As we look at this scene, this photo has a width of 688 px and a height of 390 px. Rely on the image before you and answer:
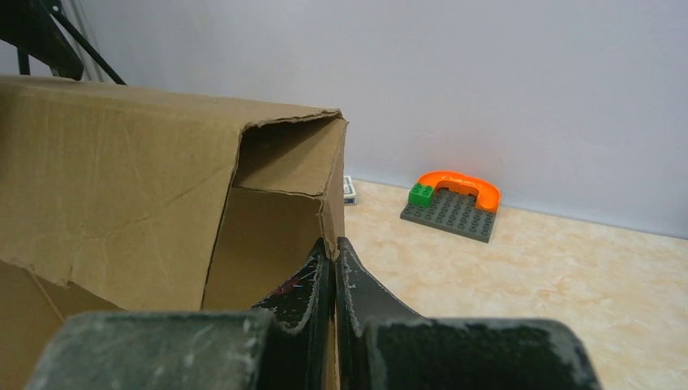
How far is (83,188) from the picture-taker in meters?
0.121

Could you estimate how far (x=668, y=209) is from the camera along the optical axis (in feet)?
1.641

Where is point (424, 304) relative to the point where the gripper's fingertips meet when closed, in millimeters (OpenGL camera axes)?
(93, -98, -240)

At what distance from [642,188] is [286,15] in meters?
0.597

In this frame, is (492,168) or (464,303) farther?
(492,168)

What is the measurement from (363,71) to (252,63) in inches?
8.27

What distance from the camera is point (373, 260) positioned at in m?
0.451

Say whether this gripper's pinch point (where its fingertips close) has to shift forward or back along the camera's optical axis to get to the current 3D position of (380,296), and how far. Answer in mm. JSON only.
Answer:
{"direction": "back", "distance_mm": 63}

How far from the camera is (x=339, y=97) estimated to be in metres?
0.603

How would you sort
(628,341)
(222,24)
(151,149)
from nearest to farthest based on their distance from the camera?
(151,149)
(628,341)
(222,24)

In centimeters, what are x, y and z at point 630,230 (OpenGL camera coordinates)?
(44.0, -5.1, -53.2)

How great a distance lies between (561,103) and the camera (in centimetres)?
48.5

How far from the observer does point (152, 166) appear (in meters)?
0.110

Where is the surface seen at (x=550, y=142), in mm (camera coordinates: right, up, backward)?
(306, 81, -516)

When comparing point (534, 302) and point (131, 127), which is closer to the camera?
point (131, 127)

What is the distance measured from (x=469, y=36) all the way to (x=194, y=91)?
530 millimetres

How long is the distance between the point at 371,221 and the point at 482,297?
0.618ft

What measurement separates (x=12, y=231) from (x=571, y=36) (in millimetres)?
563

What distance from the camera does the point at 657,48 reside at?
0.417 m

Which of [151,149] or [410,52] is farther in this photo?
[410,52]

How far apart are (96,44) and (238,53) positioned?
36.7 centimetres

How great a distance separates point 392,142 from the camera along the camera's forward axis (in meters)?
0.611

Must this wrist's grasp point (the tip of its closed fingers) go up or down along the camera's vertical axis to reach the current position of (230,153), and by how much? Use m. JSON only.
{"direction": "up", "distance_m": 0.033}

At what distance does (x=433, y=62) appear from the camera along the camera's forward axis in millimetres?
521

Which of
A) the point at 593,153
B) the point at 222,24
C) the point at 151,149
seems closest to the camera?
the point at 151,149

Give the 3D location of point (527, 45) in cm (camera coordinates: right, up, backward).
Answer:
(24.6, 20.2, -46.5)

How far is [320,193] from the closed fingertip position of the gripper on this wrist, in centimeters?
4.1
